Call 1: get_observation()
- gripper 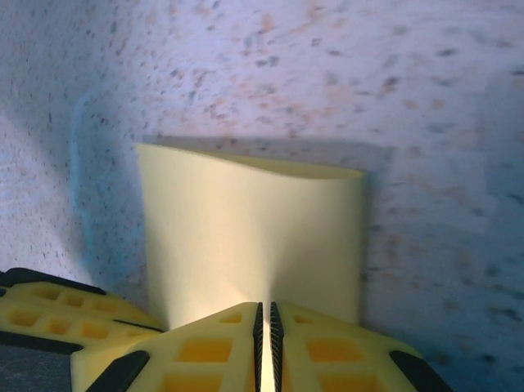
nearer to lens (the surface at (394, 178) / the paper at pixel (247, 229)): the surface at (394, 178)
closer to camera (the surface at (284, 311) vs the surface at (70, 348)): the surface at (284, 311)
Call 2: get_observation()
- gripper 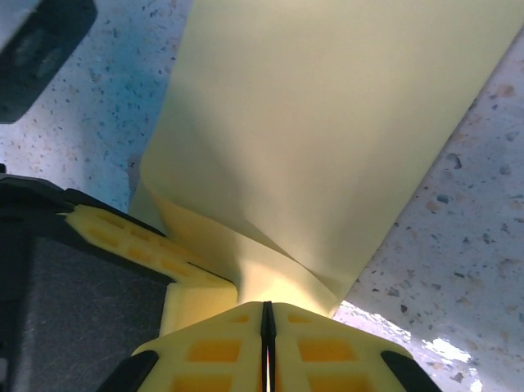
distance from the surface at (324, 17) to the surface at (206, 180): 6.8 centimetres
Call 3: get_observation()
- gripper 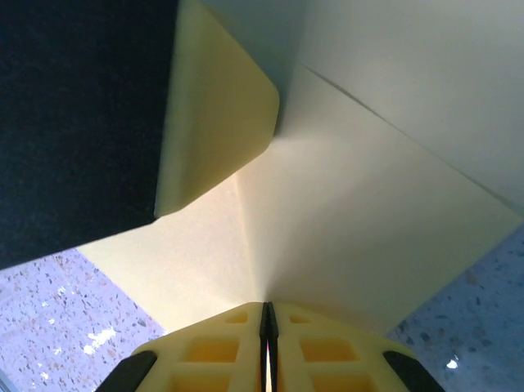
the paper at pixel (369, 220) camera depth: 7.9 centimetres
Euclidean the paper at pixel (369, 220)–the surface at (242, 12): 6.2 centimetres
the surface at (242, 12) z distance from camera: 8.2 centimetres
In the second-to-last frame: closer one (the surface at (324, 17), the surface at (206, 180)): the surface at (324, 17)
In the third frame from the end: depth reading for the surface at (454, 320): 6.5 centimetres
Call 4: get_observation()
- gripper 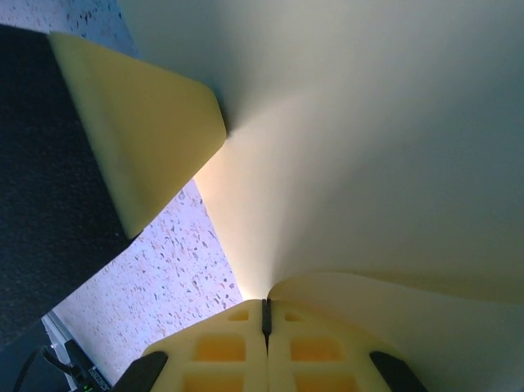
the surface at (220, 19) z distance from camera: 7.5 centimetres
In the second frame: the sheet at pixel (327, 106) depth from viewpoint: 9.7 centimetres
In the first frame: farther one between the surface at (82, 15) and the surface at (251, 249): the surface at (82, 15)
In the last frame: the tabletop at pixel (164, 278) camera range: 14.8 centimetres
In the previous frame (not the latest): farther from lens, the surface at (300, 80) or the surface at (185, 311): the surface at (185, 311)
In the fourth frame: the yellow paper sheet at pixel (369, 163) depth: 6.3 centimetres
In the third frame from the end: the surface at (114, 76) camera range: 13.5 centimetres
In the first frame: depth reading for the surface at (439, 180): 6.2 centimetres
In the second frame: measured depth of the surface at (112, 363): 8.4 centimetres
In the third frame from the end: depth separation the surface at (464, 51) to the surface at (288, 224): 3.0 centimetres
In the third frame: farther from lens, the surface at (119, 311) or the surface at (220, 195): the surface at (119, 311)
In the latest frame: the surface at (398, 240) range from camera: 6.4 centimetres
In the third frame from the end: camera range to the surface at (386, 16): 8.6 centimetres
